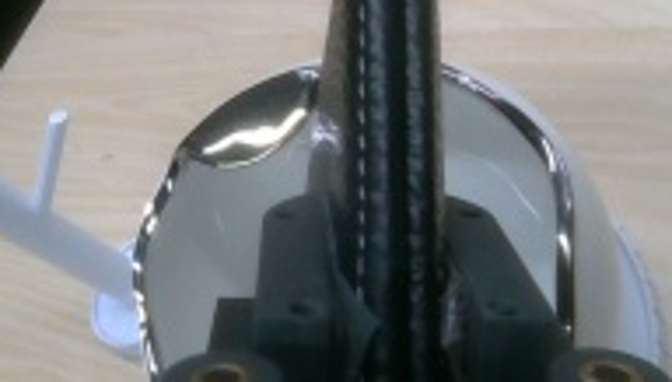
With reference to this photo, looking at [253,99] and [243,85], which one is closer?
[253,99]

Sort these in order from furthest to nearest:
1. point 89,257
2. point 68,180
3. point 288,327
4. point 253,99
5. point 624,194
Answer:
point 68,180 > point 89,257 > point 624,194 > point 253,99 > point 288,327

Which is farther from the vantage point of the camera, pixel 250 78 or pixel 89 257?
pixel 250 78

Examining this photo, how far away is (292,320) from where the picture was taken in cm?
7.6

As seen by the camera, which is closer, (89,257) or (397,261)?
(397,261)

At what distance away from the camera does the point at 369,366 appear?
8.0 centimetres

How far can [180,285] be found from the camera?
0.786 ft

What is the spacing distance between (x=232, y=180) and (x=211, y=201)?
11 mm

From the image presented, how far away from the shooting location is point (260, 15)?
0.442 m

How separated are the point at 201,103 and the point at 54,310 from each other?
0.142 m

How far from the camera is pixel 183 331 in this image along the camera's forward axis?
0.777ft

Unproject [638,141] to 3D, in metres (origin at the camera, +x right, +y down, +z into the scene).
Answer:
(0.111, -0.018, 0.284)

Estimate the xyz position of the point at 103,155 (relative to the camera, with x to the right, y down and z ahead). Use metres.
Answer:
(-0.143, -0.021, 0.460)

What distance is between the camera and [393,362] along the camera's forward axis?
0.080 m

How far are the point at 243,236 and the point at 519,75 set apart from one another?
6.07 inches

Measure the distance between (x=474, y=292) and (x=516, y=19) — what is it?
0.283m

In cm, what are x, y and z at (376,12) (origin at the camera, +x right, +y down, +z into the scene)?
(0.5, -2.2, 9.4)

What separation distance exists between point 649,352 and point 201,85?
291 millimetres

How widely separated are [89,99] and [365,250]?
452 mm

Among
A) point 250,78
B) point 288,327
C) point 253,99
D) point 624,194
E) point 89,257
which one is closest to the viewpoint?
point 288,327

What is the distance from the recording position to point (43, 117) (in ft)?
1.707

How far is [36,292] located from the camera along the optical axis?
1.417 ft

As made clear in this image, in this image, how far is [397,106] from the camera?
9.0 cm
